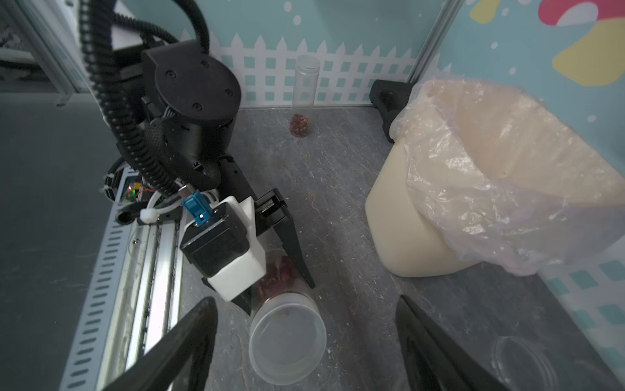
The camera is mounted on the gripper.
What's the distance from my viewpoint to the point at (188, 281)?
35.9 cm

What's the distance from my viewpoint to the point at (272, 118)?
63.0 cm

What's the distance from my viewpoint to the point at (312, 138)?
60.9 cm

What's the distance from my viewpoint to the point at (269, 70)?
65.1 cm

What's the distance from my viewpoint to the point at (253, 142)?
56.3 cm

